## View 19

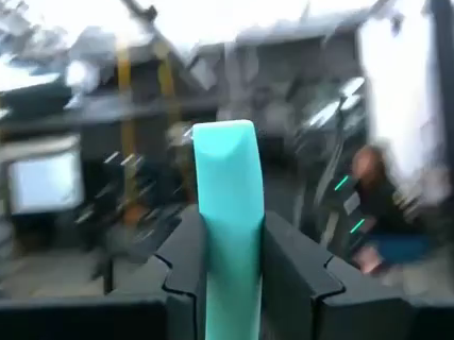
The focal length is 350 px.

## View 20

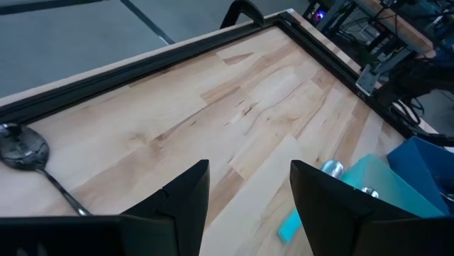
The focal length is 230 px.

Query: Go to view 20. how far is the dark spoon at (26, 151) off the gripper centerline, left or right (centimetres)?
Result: left 21.2
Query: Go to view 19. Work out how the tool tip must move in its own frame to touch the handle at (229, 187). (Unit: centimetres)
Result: left 0.3, then up 1.8, then back 0.9
